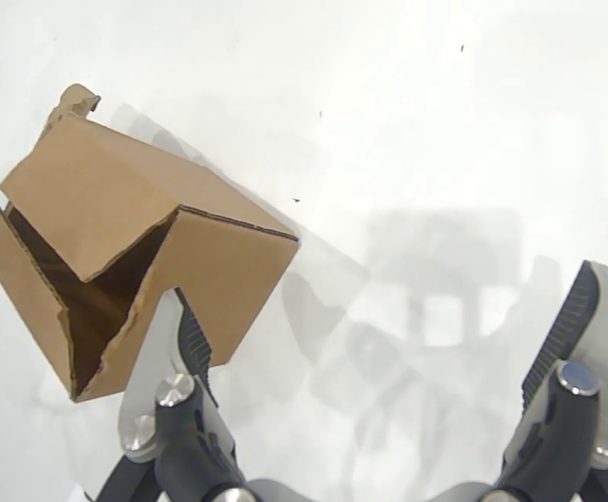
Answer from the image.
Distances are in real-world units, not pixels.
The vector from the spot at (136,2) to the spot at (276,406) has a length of 11 in.
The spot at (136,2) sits 11 in from the camera.
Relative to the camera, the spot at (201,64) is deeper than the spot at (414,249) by 3 in.
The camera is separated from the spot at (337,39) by 8 in.
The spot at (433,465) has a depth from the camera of 6 in.
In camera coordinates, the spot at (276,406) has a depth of 8 in.
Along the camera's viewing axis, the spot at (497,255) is 6 in out.
